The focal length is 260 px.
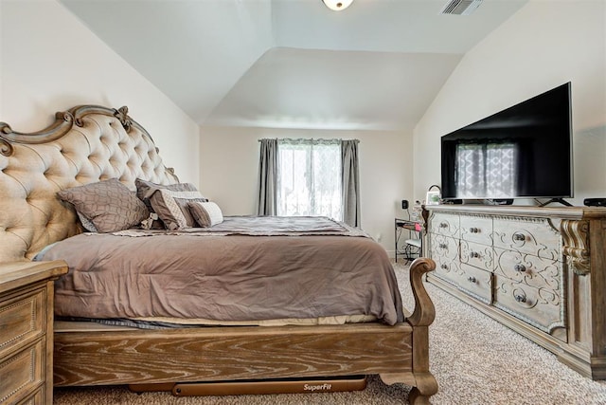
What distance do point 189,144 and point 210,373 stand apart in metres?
3.23

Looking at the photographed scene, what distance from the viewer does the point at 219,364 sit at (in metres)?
1.14

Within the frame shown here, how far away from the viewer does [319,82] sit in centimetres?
345

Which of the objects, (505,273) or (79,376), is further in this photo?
(505,273)

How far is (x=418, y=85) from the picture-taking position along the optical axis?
3531 mm

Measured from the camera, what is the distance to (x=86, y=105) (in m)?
1.73

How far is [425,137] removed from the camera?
4020 millimetres

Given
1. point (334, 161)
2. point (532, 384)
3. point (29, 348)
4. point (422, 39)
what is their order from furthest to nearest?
point (334, 161) → point (422, 39) → point (532, 384) → point (29, 348)

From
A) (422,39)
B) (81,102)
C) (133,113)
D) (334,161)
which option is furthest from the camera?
(334,161)

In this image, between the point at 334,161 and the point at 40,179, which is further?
the point at 334,161

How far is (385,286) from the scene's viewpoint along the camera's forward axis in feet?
3.76

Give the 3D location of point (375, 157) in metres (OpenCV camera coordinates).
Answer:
(1.22, -0.75, 4.36)

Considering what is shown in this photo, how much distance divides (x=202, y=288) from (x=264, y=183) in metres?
2.99

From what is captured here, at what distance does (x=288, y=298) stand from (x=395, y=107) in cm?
360

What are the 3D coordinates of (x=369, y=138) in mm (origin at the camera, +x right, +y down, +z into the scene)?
(1125, -1070, 4348)

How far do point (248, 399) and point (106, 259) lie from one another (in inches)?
35.6

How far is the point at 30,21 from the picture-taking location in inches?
55.4

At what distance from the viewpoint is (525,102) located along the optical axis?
200 cm

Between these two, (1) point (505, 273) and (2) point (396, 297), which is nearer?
(2) point (396, 297)

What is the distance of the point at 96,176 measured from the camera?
1.70m

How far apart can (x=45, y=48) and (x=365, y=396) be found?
2.55 meters

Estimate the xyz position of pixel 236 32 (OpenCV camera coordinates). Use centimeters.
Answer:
(-64, -161, 245)

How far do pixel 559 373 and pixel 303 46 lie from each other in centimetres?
339
